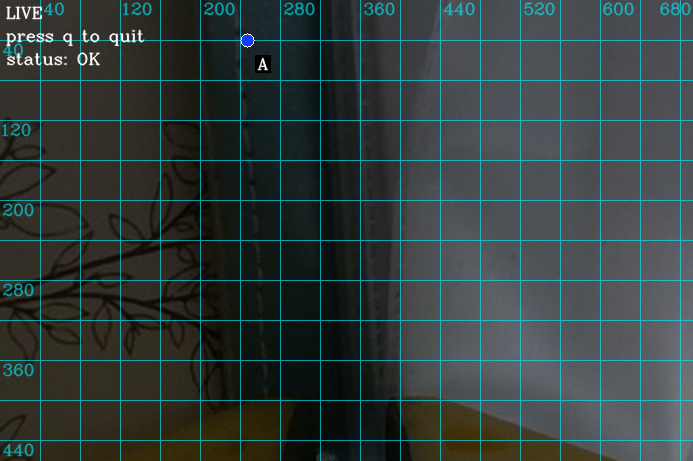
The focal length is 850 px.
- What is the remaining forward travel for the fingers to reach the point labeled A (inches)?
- Counting only the direction the gripper points, the point labeled A is ahead of the jaw tips by 0.3 inches.
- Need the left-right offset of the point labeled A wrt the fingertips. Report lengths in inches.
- Measured left/right from the fingertips, the point labeled A sits 0.4 inches left.
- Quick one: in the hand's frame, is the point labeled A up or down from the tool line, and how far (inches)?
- In the end effector's frame, the point labeled A's up/down displacement from the approach line is 1.7 inches up.
